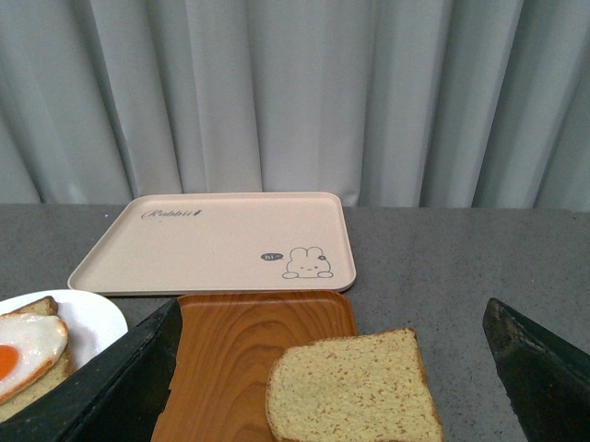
The gripper's remaining advance to be level with the egg slice at (33, 340) is 17.1 centimetres.
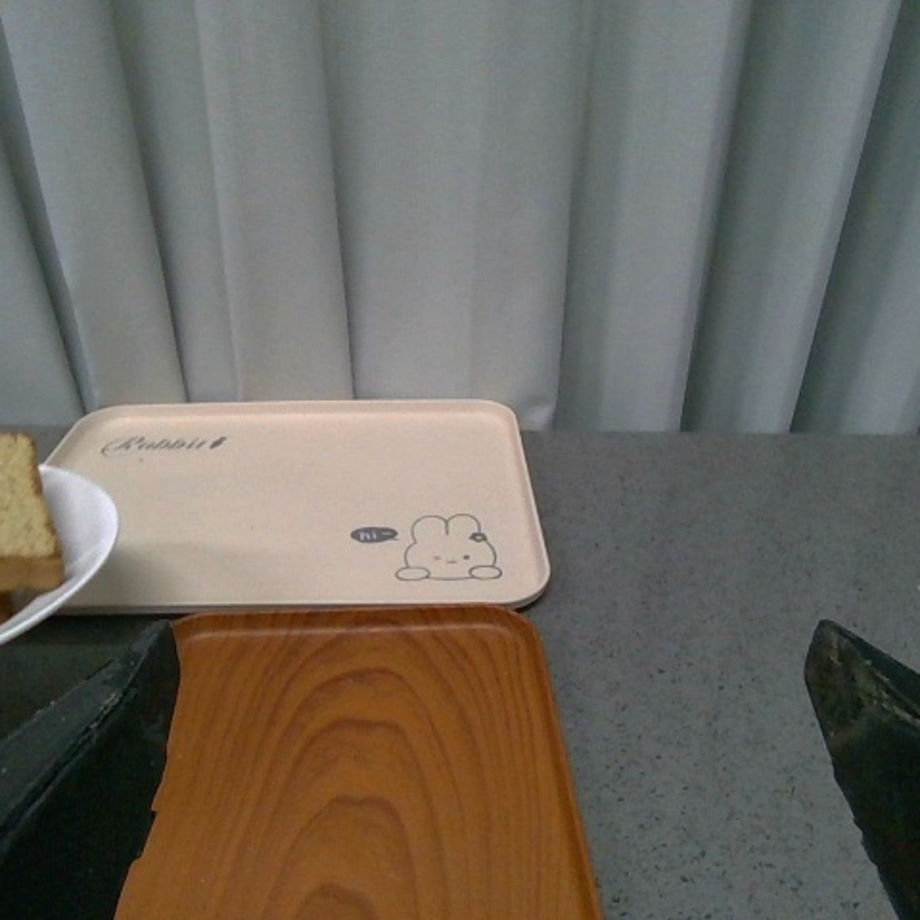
The gripper's remaining advance to be level with the plate at (83, 508) is 26.1 centimetres.
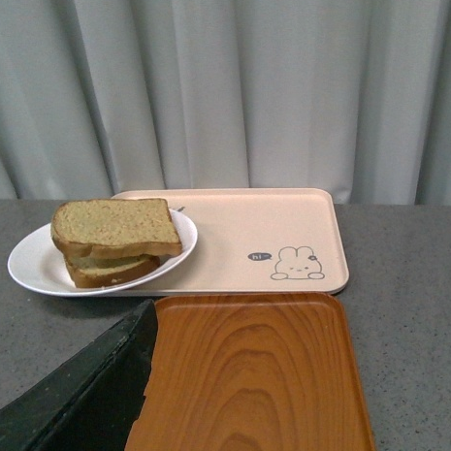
The gripper's remaining advance to be level with the wood-grain tray at (255, 372) is 16.9 centimetres.
